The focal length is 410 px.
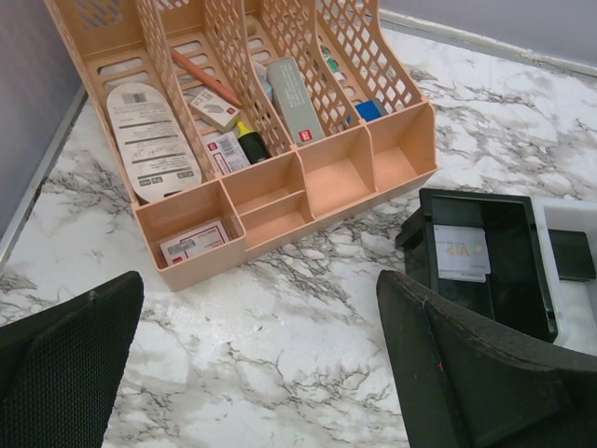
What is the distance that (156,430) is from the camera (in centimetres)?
36.9

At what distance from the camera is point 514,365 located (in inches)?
2.63

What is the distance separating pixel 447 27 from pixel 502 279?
390mm

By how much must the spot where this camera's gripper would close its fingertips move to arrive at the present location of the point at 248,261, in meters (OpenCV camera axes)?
(-0.041, 0.021, 0.292)

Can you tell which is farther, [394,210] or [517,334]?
[394,210]

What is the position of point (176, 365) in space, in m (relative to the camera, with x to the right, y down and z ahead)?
(-0.121, 0.140, 0.392)

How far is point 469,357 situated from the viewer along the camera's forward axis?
8.2cm

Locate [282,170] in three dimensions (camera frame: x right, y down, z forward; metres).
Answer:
(-0.017, -0.055, 0.416)

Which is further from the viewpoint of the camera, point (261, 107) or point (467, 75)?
point (467, 75)

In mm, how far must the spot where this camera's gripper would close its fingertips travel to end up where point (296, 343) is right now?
287

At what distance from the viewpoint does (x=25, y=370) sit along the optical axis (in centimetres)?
7.6

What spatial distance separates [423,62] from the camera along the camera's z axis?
0.584m

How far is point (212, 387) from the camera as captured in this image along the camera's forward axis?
389 millimetres

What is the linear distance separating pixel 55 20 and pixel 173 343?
313mm

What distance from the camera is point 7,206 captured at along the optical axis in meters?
0.440

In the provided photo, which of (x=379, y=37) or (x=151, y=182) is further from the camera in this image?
(x=379, y=37)

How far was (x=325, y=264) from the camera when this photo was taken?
452 millimetres

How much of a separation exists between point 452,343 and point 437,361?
0.011 m

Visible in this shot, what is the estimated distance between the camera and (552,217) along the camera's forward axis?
17.78 inches

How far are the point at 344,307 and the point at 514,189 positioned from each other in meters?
0.276

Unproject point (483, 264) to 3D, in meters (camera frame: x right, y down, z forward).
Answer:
(0.211, 0.046, 0.470)

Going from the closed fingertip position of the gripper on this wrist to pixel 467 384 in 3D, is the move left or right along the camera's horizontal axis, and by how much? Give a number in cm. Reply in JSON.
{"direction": "right", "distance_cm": 4.8}

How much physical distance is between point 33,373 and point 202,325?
342 millimetres

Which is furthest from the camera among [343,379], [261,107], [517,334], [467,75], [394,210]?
[467,75]

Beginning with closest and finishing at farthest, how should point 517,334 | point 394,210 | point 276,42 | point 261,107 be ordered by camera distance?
point 517,334, point 261,107, point 394,210, point 276,42

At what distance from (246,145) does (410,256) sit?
225 mm

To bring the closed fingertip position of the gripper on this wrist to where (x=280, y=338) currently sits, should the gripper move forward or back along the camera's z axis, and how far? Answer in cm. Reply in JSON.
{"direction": "forward", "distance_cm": 26.8}
